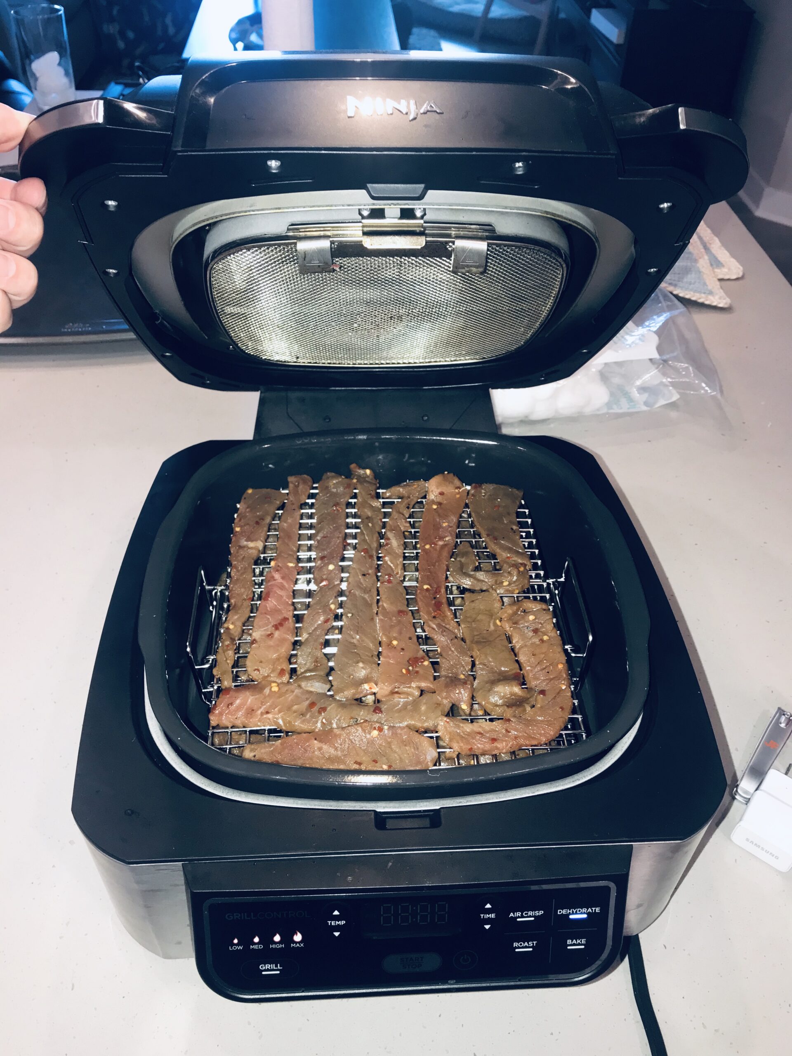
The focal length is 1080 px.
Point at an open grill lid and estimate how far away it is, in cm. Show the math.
Position in the image: (379, 217)
Opposite edges: (57, 211), (743, 180)
Size in pixels = √((743 - 57)² + (211 - 180)²) = 687 px
True size ≈ 33.6 cm
Depth = focal length × true size / size in pixels = 1080 × 33.6 / 687 = 52.8 cm
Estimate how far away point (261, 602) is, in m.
0.645
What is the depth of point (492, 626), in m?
0.646
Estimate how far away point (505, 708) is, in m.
0.607
